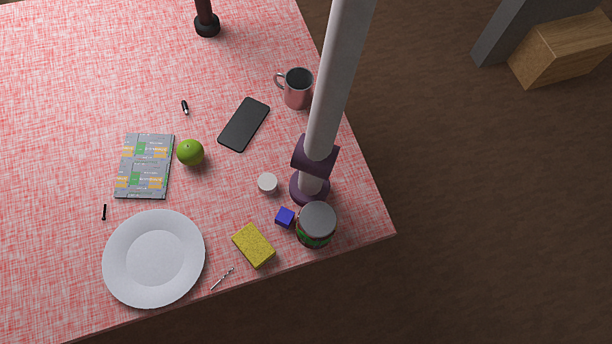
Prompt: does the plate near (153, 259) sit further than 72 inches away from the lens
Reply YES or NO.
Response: NO.

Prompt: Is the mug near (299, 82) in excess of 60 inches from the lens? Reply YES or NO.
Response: NO.

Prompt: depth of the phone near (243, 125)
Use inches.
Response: 42.8 inches.

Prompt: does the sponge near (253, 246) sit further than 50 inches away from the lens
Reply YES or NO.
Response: NO.

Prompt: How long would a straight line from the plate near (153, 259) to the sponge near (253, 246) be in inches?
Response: 8.9 inches.

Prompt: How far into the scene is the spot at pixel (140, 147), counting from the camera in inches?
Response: 41.0 inches.

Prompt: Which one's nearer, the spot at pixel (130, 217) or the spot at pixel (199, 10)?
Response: The spot at pixel (130, 217).

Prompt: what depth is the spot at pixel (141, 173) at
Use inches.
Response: 39.9 inches.

